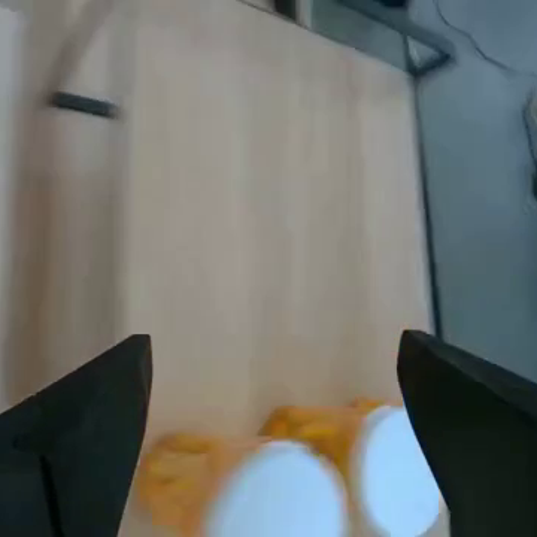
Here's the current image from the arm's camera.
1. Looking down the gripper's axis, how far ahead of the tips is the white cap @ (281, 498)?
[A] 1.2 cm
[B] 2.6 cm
A
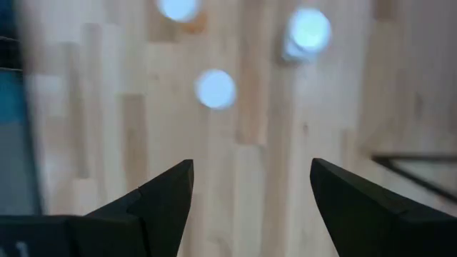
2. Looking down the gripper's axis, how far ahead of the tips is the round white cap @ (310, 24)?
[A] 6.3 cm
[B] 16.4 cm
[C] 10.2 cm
B
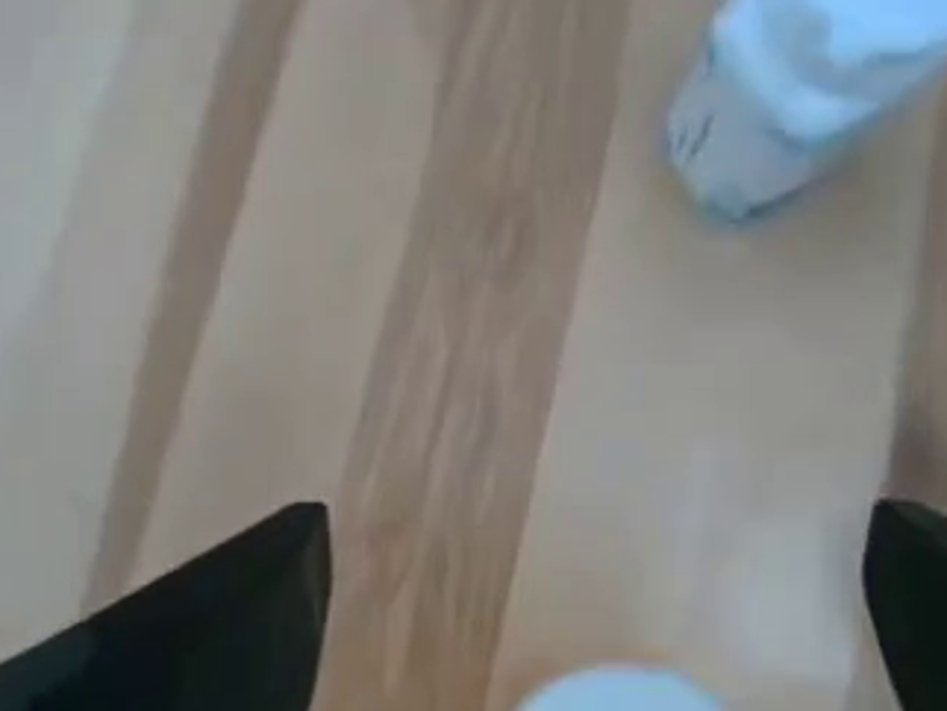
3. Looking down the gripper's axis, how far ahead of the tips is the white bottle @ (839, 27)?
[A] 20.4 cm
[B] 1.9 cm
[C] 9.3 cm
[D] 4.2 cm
C
